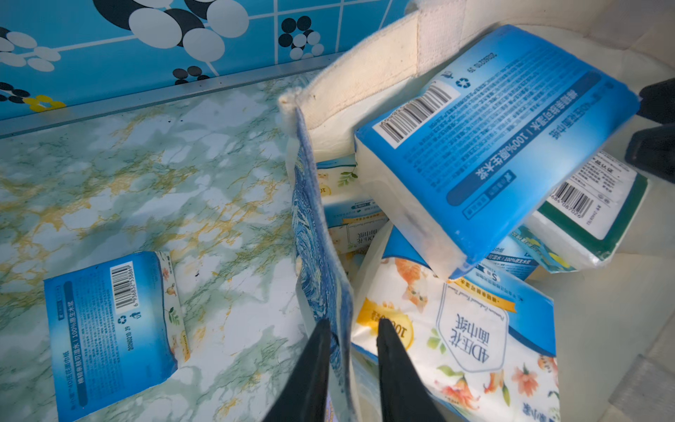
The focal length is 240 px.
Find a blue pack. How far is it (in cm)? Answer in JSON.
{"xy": [465, 157], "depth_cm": 12.0}
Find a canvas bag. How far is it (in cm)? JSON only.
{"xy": [383, 71], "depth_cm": 12.4}
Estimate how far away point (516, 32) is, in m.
0.148
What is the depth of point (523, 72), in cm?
13.7
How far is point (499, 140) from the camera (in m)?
0.122
